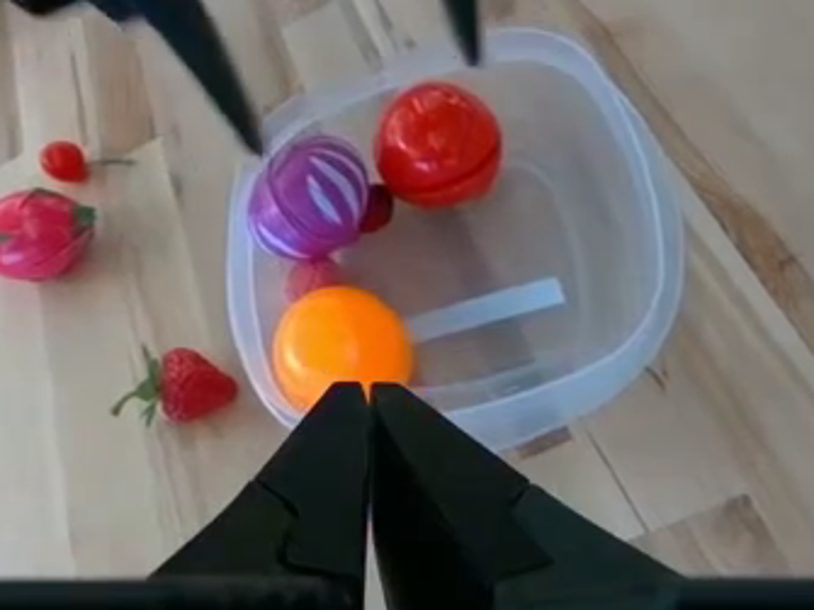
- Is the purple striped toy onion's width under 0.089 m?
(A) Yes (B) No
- A
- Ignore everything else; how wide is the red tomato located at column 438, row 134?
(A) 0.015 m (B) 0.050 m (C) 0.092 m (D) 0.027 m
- B
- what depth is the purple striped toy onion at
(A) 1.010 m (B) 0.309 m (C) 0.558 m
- B
